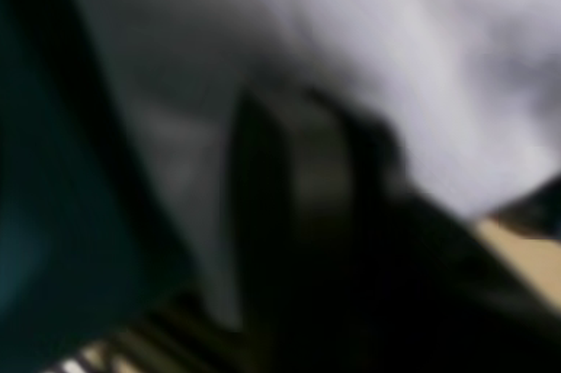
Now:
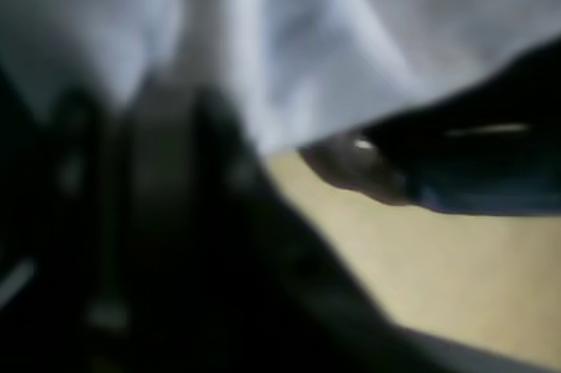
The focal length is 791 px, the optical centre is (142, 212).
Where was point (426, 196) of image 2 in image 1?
out of view
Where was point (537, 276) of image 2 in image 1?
out of view
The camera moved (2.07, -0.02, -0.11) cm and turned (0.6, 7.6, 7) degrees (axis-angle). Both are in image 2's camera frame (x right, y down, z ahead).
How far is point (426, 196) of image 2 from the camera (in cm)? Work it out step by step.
In image 1: out of view, so can't triangulate
Depth ≈ 115.8 cm
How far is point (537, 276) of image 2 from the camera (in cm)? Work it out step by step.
In image 1: out of view, so can't triangulate
Depth ≈ 156.9 cm
